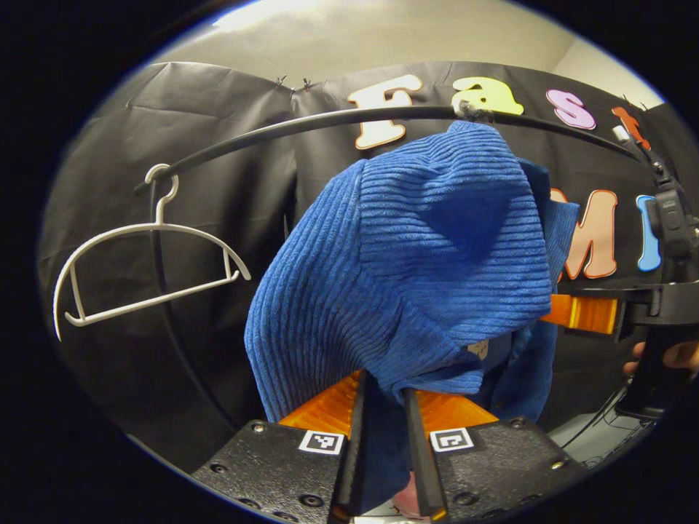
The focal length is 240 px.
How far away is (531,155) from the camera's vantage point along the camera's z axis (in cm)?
42.7

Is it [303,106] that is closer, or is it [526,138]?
[526,138]

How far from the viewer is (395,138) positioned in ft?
1.992

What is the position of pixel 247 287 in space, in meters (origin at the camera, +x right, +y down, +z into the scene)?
(-0.290, 0.079, 0.613)

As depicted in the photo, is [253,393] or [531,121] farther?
[253,393]

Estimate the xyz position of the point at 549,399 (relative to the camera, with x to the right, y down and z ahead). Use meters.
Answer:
(0.636, 0.529, 0.416)

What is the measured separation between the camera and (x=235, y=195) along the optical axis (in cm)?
56.9

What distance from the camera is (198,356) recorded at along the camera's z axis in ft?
1.497

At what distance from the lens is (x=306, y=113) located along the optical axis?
0.751 m

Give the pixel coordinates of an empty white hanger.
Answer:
[136, 240]

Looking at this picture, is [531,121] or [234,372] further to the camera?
[234,372]

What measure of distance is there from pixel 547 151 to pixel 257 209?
34.30 inches

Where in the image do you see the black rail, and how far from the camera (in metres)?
(325, 120), 0.177 metres

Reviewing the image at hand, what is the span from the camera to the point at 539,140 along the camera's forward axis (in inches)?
16.26

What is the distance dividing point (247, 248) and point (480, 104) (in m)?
0.862

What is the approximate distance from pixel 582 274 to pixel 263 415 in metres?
1.088

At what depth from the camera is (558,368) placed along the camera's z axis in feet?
1.424

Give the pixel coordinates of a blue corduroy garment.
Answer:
(419, 255)

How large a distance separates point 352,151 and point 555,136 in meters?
0.673

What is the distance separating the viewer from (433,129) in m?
0.554
